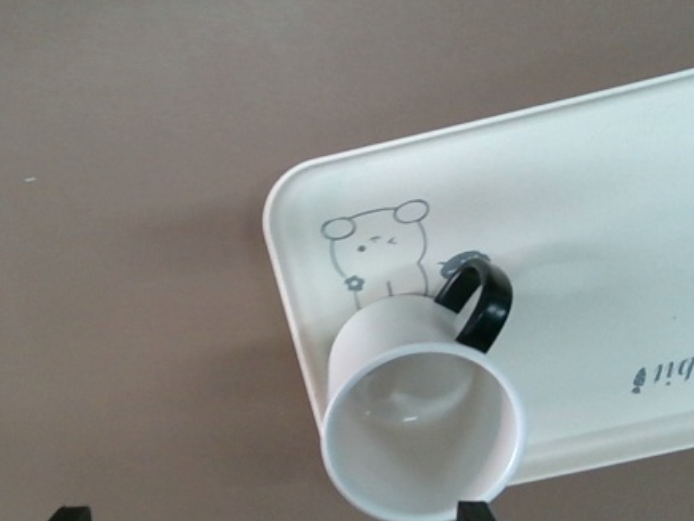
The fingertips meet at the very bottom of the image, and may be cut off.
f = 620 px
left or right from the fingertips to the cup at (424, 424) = right
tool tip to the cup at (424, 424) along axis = 202 mm
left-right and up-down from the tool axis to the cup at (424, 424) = right: 74 mm, down: 39 mm
